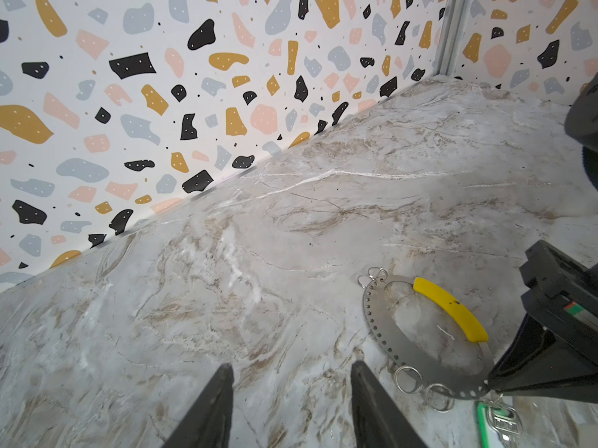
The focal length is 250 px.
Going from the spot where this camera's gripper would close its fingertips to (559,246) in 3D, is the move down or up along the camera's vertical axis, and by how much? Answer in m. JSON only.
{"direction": "up", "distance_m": 0.030}

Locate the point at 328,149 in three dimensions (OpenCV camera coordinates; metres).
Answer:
(0.057, -0.135, 0.505)

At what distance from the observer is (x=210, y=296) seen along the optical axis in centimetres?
32.1

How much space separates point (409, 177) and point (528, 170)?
0.543 ft

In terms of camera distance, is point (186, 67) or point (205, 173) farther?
point (205, 173)

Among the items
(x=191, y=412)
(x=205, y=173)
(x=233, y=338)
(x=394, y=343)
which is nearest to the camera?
(x=191, y=412)

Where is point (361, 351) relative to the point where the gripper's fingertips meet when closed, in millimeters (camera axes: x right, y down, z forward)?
(67, 68, 163)

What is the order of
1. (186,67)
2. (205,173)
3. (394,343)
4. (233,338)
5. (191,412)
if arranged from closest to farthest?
(191,412) < (394,343) < (233,338) < (186,67) < (205,173)

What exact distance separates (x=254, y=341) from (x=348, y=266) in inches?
5.60

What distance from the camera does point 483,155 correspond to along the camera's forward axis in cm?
42.8

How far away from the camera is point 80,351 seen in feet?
0.97

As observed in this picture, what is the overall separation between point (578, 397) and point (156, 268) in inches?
17.45

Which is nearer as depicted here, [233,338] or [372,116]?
[233,338]

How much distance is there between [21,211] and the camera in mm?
361

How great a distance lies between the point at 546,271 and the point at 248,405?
256 mm

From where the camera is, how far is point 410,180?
0.41m

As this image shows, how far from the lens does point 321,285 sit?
0.31 metres

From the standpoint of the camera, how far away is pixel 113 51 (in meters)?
0.34

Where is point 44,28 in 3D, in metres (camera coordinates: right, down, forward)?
(-0.301, -0.216, 0.296)

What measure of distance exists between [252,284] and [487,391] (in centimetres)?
25.8

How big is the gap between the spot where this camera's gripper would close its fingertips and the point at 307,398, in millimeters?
174

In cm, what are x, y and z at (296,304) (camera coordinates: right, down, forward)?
(-0.3, 9.1, 29.8)

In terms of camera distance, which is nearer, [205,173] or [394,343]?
[394,343]

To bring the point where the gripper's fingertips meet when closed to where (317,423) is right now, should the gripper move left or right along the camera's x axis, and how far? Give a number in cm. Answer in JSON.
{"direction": "right", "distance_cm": 2.1}

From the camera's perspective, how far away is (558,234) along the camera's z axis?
1.028ft

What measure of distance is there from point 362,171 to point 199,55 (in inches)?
12.37

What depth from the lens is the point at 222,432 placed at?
78 mm
